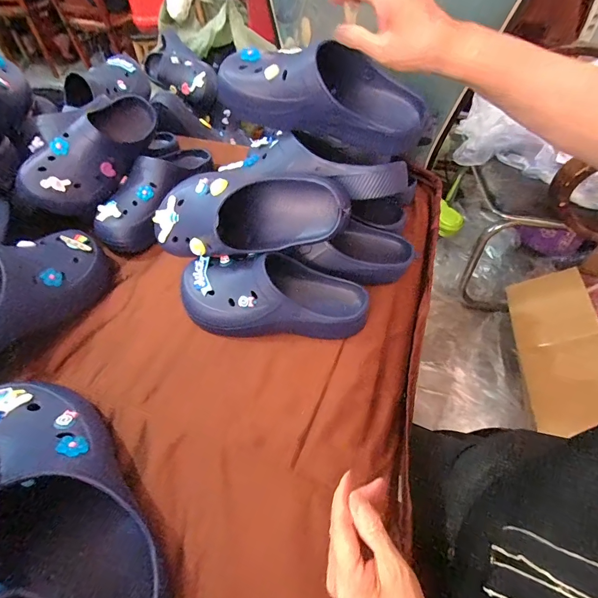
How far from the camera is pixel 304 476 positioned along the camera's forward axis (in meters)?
0.384

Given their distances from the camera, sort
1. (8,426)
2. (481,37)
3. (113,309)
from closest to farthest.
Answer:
1. (481,37)
2. (8,426)
3. (113,309)

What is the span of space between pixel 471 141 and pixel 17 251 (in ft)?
3.794

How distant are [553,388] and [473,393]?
0.908 ft

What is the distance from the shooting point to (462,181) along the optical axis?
68.31 inches

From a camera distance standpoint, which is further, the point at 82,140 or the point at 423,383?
the point at 423,383

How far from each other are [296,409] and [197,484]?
132 mm

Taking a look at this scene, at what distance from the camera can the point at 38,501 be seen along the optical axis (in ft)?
1.096

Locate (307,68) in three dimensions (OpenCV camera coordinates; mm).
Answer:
(10, -270, 414)

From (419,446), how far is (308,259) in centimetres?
32.1

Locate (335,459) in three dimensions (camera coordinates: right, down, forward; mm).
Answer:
(40, 176, 393)

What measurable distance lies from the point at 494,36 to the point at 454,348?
101.2 centimetres

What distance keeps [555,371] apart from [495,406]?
0.779ft

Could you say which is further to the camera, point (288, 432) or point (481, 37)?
point (288, 432)

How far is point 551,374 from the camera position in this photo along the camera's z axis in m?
0.841

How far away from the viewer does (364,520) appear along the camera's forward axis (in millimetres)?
286

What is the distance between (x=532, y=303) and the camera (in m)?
1.009

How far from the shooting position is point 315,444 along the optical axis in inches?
15.91

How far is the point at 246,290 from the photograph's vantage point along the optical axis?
18.14 inches

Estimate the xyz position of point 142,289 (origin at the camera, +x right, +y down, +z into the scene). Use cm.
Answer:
(-24.2, -1.4, 55.0)

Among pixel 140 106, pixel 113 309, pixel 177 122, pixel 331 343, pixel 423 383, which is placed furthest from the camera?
pixel 423 383

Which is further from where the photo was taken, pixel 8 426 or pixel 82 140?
pixel 82 140

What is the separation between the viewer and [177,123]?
2.799 ft
